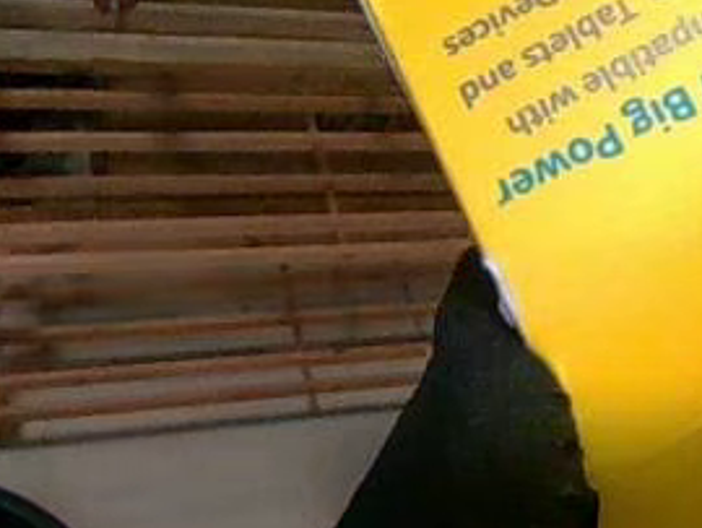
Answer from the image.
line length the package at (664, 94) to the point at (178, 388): 0.905 m
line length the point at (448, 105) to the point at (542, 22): 0.009 m
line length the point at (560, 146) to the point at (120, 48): 0.542 m
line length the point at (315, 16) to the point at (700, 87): 0.577 m
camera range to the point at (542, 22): 0.077 m
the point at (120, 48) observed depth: 0.587 m
